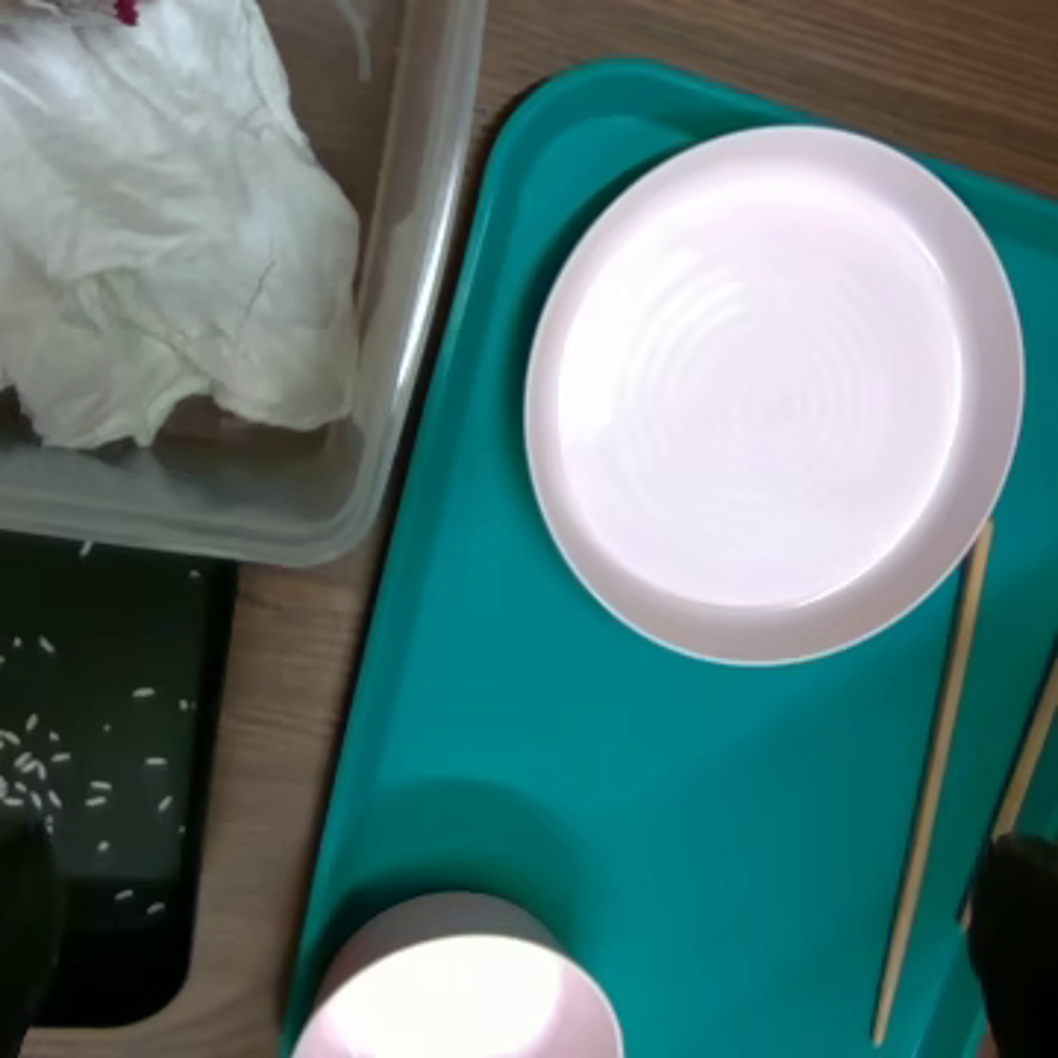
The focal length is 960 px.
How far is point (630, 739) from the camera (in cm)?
37.1
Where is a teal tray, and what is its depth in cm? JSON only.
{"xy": [624, 783], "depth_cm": 37.4}
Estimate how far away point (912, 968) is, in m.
0.418
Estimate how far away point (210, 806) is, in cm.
34.7
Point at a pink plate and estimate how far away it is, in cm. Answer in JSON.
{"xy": [774, 392], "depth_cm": 34.6}
